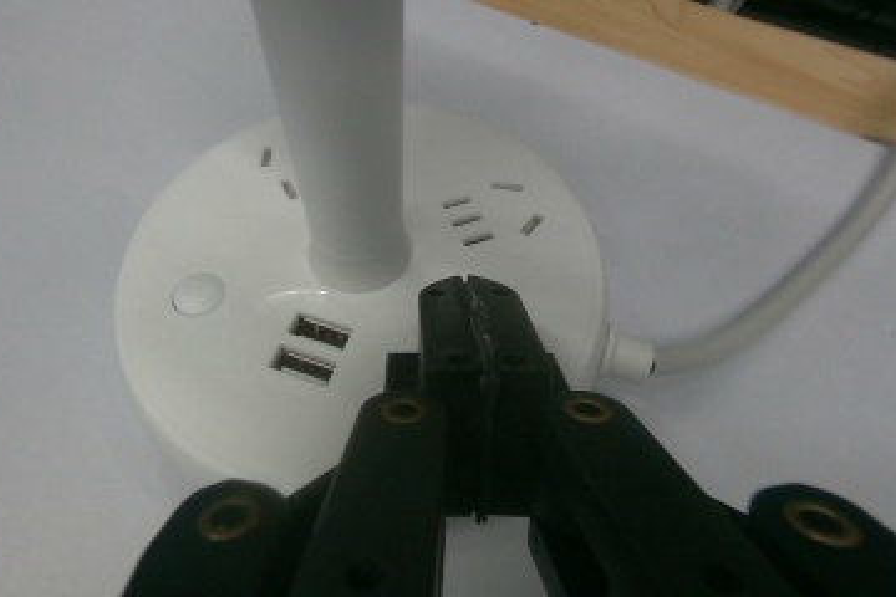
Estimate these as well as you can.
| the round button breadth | 1.2 centimetres |
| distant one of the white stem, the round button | the round button |
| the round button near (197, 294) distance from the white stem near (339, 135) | 5.5 centimetres |
